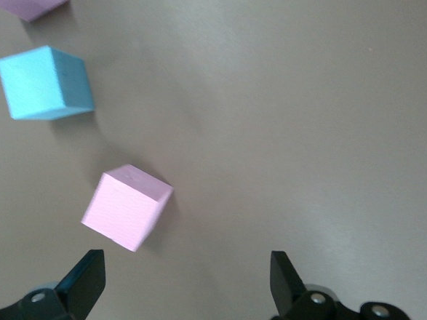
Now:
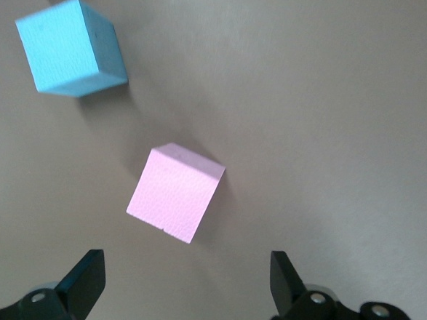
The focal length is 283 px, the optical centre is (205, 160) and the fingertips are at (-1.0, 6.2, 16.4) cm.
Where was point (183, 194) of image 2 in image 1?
[130, 211]
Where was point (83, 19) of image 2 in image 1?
[53, 62]
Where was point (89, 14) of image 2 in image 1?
[59, 58]
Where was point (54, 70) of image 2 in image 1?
[26, 103]
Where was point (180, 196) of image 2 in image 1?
[126, 212]
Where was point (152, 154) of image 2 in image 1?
[105, 177]
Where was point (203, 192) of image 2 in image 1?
[145, 210]
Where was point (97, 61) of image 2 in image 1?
[63, 97]
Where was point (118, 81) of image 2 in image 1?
[84, 110]
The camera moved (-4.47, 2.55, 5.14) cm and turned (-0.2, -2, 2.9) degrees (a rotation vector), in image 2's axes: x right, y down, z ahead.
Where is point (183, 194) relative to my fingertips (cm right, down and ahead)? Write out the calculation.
Same point in image 1: (130, 211)
Lens distortion: small
Corrected for the turn = (130, 211) rotated by (0.2, 2, -2.9) degrees = (143, 213)
Parallax in x = 143 - 183 = -40 px
Pixels from centre = 143 - 205 = -62 px
Depth = (focal length * move right - pixels from centre * move ahead) / parallax = (283 * (-4.47) - (-62) * 5.14) / (-40) = (-1265.01 - (-318.68)) / (-40) = -946.33 / (-40) = 23.7 cm
Right of the camera = (x - centre x) * depth / focal length = (183 - 205) * 23.7 / 283 = -1.8 cm
Down from the camera = (y - centre y) * depth / focal length = (194 - 160) * 23.7 / 283 = 2.8 cm
Offset = (right, down, depth) - fingertips = (-1.8, 2.8, 23.7) - (-1.0, 6.2, 16.4) = (-0.8, -3.4, 7.3) cm
Would closing now pinch that exact spot? no
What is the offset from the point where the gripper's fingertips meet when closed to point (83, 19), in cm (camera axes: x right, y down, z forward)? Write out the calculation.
Same point in image 1: (53, 62)
Lens distortion: small
Corrected for the turn = (53, 62) rotated by (0.2, 2, -2.9) degrees = (61, 70)
Parallax in y = 70 - 19 = 51 px
Pixels from centre = 70 - 160 = -90 px
Depth = (focal length * move down - pixels from centre * move ahead) / parallax = (283 * 2.55 - (-90) * 5.14) / 51 = (721.65 - (-462.6)) / 51 = 1184.25 / 51 = 23.2 cm
Right of the camera ~ -10.1 cm
Down from the camera ~ -11.7 cm
Offset = (right, down, depth) - fingertips = (-10.1, -11.7, 23.2) - (-1.0, 6.2, 16.4) = (-9.1, -17.9, 6.8) cm
Would closing now pinch that exact spot? no
